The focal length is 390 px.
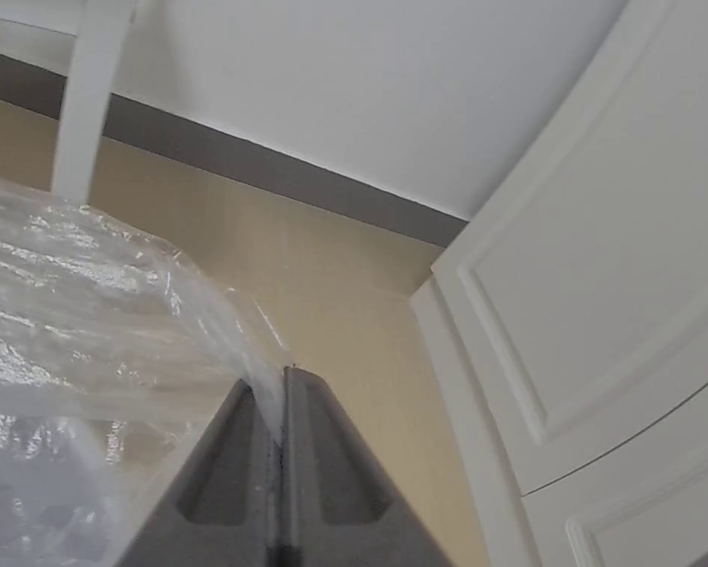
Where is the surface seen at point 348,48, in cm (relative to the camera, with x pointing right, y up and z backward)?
(0.2, 38.8, -57.0)

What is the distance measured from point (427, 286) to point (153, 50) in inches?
25.40

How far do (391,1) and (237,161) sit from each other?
408mm

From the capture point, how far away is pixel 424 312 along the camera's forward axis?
0.736 meters

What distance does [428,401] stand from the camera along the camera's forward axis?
62.9 cm

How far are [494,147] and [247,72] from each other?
549 millimetres

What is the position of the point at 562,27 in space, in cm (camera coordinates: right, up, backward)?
(43.9, 46.2, -61.9)

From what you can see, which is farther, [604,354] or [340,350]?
[340,350]

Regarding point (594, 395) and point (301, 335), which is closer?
point (594, 395)

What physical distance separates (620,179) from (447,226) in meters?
0.528

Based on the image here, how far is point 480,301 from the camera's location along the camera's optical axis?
24.02 inches

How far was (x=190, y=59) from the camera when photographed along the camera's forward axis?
521 mm

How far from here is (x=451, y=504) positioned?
522 mm

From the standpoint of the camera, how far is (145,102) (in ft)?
1.819

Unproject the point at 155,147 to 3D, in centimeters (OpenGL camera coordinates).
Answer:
(-36.6, 24.0, -62.2)

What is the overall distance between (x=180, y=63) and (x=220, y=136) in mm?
156

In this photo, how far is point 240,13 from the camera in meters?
0.484

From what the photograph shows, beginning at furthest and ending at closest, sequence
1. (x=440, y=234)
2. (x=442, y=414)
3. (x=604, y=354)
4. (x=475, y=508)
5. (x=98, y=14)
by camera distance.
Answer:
(x=440, y=234) → (x=442, y=414) → (x=475, y=508) → (x=604, y=354) → (x=98, y=14)

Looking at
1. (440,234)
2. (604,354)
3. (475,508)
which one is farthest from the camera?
(440,234)

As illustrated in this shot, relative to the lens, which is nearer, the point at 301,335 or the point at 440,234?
the point at 301,335

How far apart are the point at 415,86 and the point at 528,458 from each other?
610mm

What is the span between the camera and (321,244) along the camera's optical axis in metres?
0.745

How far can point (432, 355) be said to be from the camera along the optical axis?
69.6 centimetres
